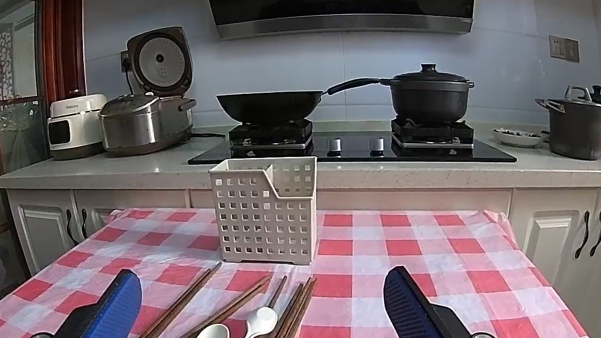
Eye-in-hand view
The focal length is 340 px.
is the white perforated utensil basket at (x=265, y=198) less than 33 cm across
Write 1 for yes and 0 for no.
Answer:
1
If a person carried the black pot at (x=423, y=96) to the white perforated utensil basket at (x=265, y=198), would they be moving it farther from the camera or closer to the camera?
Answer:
closer
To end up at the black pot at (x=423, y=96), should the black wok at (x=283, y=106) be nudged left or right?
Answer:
right
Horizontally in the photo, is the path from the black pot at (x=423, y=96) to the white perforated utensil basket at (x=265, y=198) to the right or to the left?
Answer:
left
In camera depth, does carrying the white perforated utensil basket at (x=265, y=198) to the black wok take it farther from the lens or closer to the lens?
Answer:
farther
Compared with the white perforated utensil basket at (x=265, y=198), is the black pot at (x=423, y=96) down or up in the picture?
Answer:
up
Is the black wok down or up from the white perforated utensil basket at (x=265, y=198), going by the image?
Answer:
up
